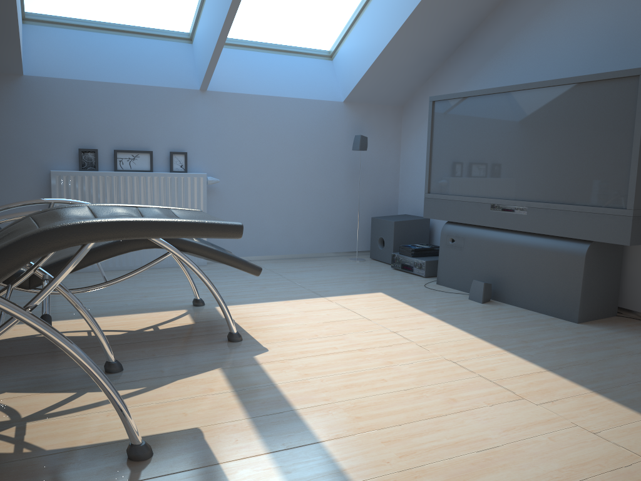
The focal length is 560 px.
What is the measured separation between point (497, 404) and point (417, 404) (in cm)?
31

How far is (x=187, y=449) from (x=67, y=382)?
0.78m

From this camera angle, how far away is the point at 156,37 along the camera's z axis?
478cm

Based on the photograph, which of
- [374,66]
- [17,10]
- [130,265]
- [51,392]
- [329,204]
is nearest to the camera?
[51,392]

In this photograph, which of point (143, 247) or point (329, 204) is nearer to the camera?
point (143, 247)

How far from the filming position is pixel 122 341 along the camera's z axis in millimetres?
2741

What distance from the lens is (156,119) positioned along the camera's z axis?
4613mm

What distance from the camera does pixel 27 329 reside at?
9.52 feet

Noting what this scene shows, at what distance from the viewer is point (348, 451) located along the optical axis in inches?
68.5

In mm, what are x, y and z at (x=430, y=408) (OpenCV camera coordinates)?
(412, 624, 2070)

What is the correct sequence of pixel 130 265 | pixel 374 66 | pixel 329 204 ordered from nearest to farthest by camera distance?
1. pixel 130 265
2. pixel 374 66
3. pixel 329 204

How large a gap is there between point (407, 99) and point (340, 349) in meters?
3.51

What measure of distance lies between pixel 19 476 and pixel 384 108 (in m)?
4.69

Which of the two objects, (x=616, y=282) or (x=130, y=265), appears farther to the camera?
(x=130, y=265)

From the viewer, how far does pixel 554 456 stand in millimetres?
1742

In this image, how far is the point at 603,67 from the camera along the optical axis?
360cm

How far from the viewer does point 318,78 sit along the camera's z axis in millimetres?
5333

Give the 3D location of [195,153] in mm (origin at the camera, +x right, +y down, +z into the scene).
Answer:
(-1077, -748, 4789)

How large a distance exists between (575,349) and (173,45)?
3957mm

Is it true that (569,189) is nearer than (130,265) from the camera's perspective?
Yes

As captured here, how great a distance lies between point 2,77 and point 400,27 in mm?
3052

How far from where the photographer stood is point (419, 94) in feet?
17.6

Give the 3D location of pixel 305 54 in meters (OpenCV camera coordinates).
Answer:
(-0.14, -1.81, 5.40)
